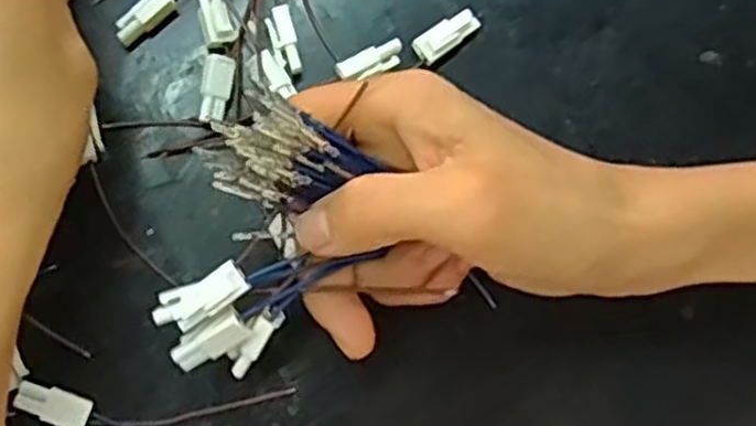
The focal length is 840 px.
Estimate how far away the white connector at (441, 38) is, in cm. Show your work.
Opposite edges: (416, 58), (478, 17)
Physical span: about 2.8 cm
Span in the image = sqrt((478 - 416)^2 + (58 - 17)^2) = 74 px
Depth = focal length * physical span / span in the image = 840 * 2.8 / 74 = 31.8 cm
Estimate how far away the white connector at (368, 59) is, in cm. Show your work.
Opposite edges: (335, 74), (402, 51)
Physical span: about 2.6 cm
Span in the image = sqrt((402 - 335)^2 + (74 - 51)^2) = 71 px
Depth = focal length * physical span / span in the image = 840 * 2.6 / 71 = 30.8 cm
